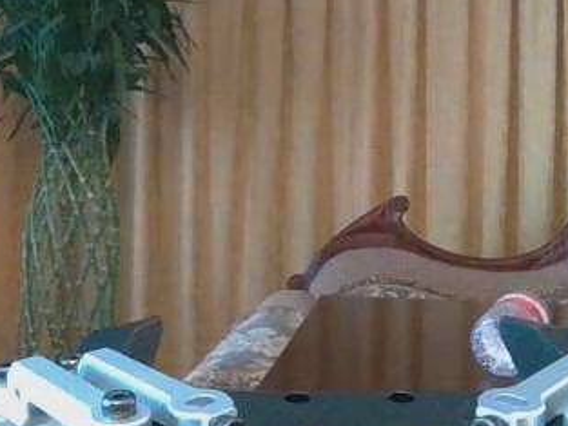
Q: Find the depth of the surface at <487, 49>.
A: In this image, the depth of the surface at <487, 49> is roughly 2637 mm.
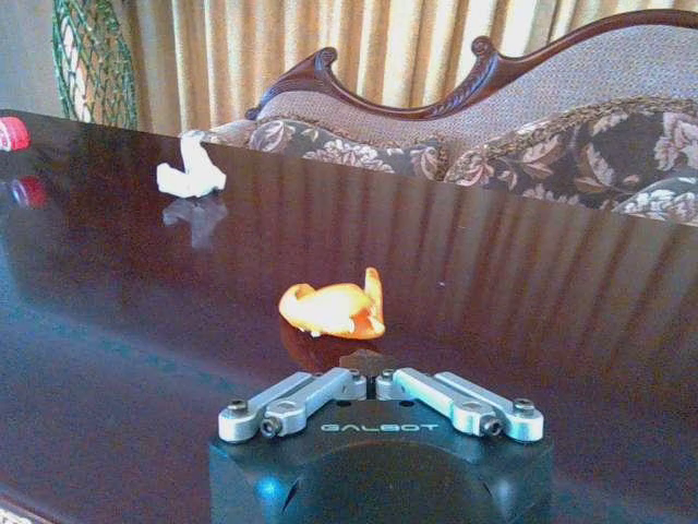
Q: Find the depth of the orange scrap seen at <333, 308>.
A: In this image, the depth of the orange scrap seen at <333, 308> is roughly 225 mm.
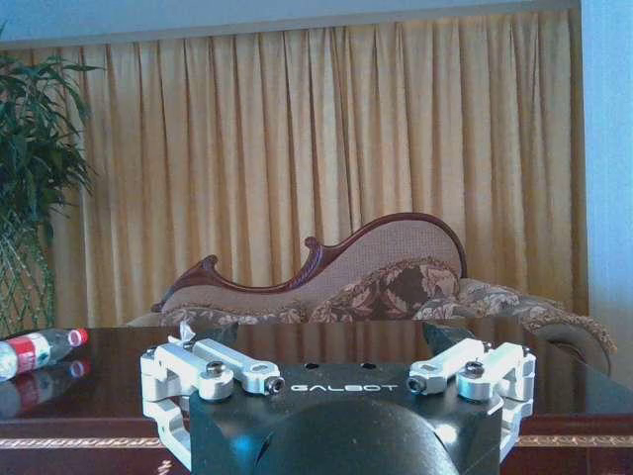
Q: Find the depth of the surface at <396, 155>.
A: In this image, the depth of the surface at <396, 155> is roughly 2570 mm.
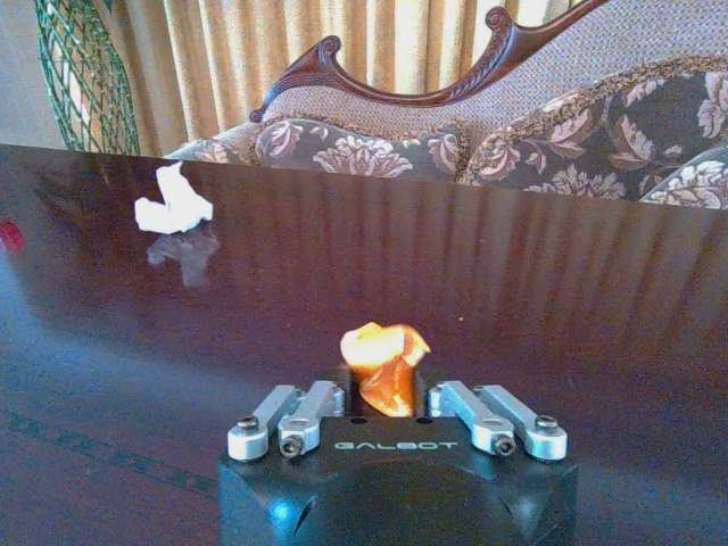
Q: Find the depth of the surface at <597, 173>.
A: In this image, the depth of the surface at <597, 173> is roughly 1179 mm.
